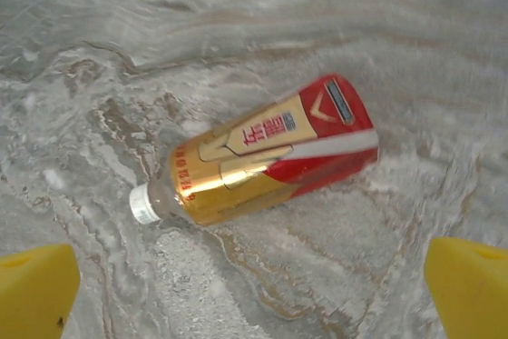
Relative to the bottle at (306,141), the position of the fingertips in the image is lower.
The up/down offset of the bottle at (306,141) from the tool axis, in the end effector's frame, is 0.035 meters down.
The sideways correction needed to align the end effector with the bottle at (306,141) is 0.037 meters to the right.
